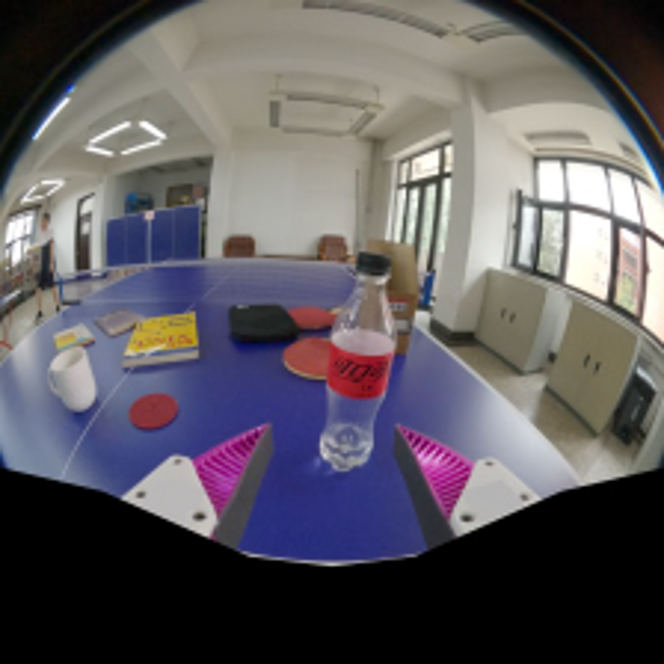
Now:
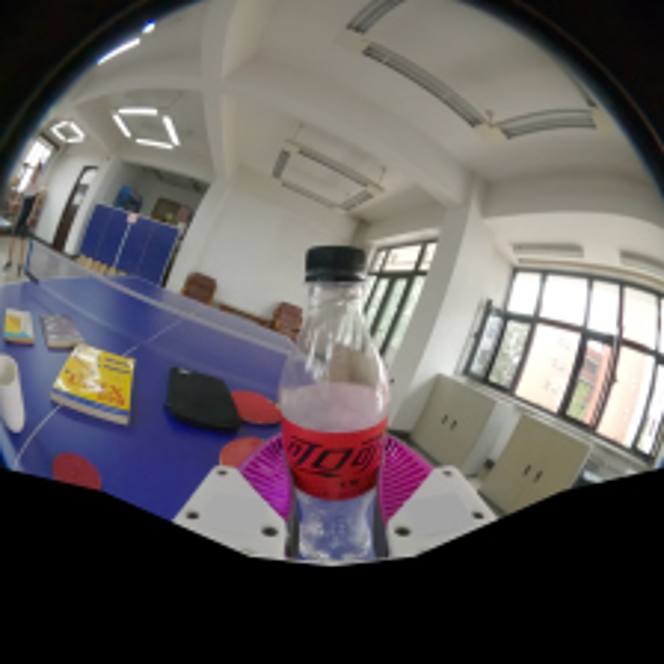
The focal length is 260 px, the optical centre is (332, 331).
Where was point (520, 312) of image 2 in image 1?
[551, 200]
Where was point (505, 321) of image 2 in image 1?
[540, 210]
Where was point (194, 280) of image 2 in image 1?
[231, 243]
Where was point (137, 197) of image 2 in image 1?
[146, 196]
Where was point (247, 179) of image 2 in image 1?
[247, 137]
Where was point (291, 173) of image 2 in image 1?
[289, 118]
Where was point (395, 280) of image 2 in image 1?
[425, 187]
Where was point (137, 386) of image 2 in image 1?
[202, 329]
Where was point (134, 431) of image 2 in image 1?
[205, 360]
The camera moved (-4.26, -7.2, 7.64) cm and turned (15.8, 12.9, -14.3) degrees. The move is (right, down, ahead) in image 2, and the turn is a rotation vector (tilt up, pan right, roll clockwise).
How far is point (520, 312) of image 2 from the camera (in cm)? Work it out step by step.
Same point in image 1: (551, 200)
Lens distortion: too large to triangulate
Estimated depth ≈ 315.1 cm
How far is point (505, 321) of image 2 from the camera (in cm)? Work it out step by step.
Same point in image 1: (540, 210)
Lens distortion: too large to triangulate
Estimated depth ≈ 334.7 cm
